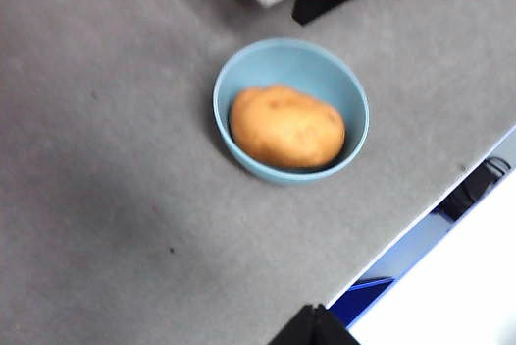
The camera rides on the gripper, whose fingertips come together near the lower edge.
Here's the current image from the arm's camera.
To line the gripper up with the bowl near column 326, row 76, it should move 0.010 m to the right and 0.061 m up.
